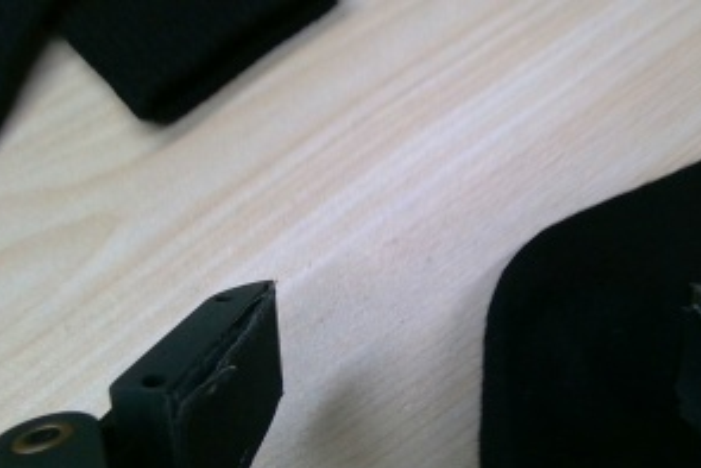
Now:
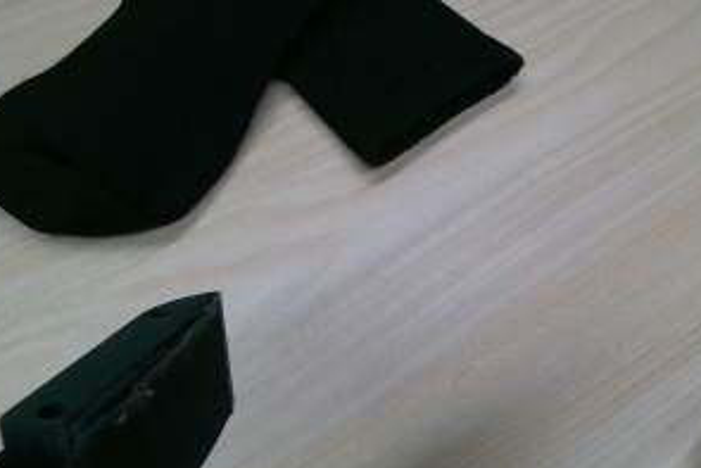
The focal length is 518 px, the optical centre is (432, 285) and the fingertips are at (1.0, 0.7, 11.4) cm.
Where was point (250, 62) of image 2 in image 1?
[8, 14]
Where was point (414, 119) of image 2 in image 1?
[194, 61]
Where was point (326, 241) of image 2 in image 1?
[97, 221]
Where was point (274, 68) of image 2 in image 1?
[40, 20]
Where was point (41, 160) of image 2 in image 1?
out of view
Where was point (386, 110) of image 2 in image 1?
[165, 51]
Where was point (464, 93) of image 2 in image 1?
[264, 22]
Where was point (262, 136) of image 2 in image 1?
[36, 105]
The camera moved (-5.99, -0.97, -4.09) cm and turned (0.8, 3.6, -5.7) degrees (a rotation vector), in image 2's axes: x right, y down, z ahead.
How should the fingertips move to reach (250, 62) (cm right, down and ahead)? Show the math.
Match in image 1: (8, 14)
Lens distortion: small
Without the rotation = (8, 14) rotated by (-0.8, -3.6, 5.7) degrees = (-15, -35)
Parallax in x = -15 - 250 = -265 px
Pixels from centre = -15 - 432 = -447 px
Depth = (focal length × move right - pixels from centre × move ahead) / parallax = (518 × (-5.99) - (-447) × (-4.09)) / (-265) = (-3102.82 - 1828.23) / (-265) = -4931.05 / (-265) = 18.6 cm
Right of the camera = (x - centre x) × depth / focal length = (250 - 432) × 18.6 / 518 = -6.5 cm
Down from the camera = (y - centre y) × depth / focal length = (62 - 285) × 18.6 / 518 = -8.0 cm
Offset = (right, down, depth) - fingertips = (-6.5, -8.0, 18.6) - (1.0, 0.7, 11.4) = (-7.5, -8.7, 7.2) cm
Between the fingers? no
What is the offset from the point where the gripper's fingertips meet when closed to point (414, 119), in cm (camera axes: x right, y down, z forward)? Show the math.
Match in image 1: (194, 61)
Lens distortion: small
Without the rotation = (194, 61) rotated by (-0.8, -3.6, 5.7) degrees = (179, 38)
Parallax in x = 179 - 414 = -235 px
Pixels from centre = 179 - 432 = -253 px
Depth = (focal length × move right - pixels from centre × move ahead) / parallax = (518 × (-5.99) - (-253) × (-4.09)) / (-235) = (-3102.82 - 1034.77) / (-235) = -4137.59 / (-235) = 17.6 cm
Right of the camera = (x - centre x) × depth / focal length = (414 - 432) × 17.6 / 518 = -0.6 cm
Down from the camera = (y - centre y) × depth / focal length = (119 - 285) × 17.6 / 518 = -5.6 cm
Offset = (right, down, depth) - fingertips = (-0.6, -5.6, 17.6) - (1.0, 0.7, 11.4) = (-1.6, -6.3, 6.2) cm
Between the fingers? no
